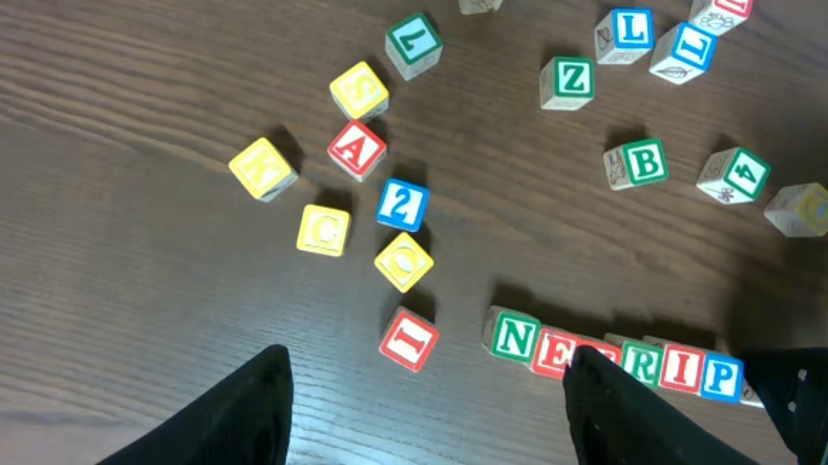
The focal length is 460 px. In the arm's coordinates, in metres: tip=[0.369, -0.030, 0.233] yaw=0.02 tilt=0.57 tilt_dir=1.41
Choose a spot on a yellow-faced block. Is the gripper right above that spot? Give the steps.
Yellow-faced block: pixel (404, 263)
Going straight down, the gripper lands at: (385, 290)
Gap right in the image ~ 0.012 m
Gap up in the image ~ 0.020 m
Image right, in the arm's axes = (cos(yaw), sin(yaw)) = (cos(0.02), sin(0.02)) = (1.000, 0.020)
Image up, in the arm's axes = (-sin(yaw), cos(yaw)) = (-0.020, 1.000)
Move = gap right * image right + gap up * image up = 0.012 * (1.000, 0.020) + 0.020 * (-0.020, 1.000) = (0.012, 0.020) m
Target = tip + move = (0.369, -0.030) + (0.012, 0.020) = (0.381, -0.010) m
Distance to move = sqrt(0.012**2 + 0.020**2) = 0.023 m
Lined up (within 0.02 m)? 0.023 >= 0.02, so no
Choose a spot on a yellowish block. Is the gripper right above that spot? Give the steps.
Yellowish block: pixel (262, 171)
Going straight down, the gripper lands at: (385, 290)
Gap right in the image ~ -0.081 m
Gap up in the image ~ 0.079 m
Image right, in the arm's axes = (cos(yaw), sin(yaw)) = (cos(0.02), sin(0.02)) = (1.000, 0.020)
Image up, in the arm's axes = (-sin(yaw), cos(yaw)) = (-0.020, 1.000)
Move = gap right * image right + gap up * image up = -0.081 * (1.000, 0.020) + 0.079 * (-0.020, 1.000) = (-0.083, 0.077) m
Target = tip + move = (0.369, -0.030) + (-0.083, 0.077) = (0.286, 0.047) m
Distance to move = sqrt((-0.083)**2 + 0.077**2) = 0.113 m
Lined up (within 0.02 m)? 0.113 >= 0.02, so no
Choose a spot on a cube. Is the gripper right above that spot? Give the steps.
Cube: pixel (737, 171)
Going straight down, the gripper lands at: (385, 290)
Gap right in the image ~ 0.254 m
Gap up in the image ~ 0.088 m
Image right, in the arm's axes = (cos(yaw), sin(yaw)) = (cos(0.02), sin(0.02)) = (1.000, 0.020)
Image up, in the arm's axes = (-sin(yaw), cos(yaw)) = (-0.020, 1.000)
Move = gap right * image right + gap up * image up = 0.254 * (1.000, 0.020) + 0.088 * (-0.020, 1.000) = (0.252, 0.093) m
Target = tip + move = (0.369, -0.030) + (0.252, 0.093) = (0.621, 0.063) m
Distance to move = sqrt(0.252**2 + 0.093**2) = 0.269 m
Lined up (within 0.02 m)? 0.269 >= 0.02, so no
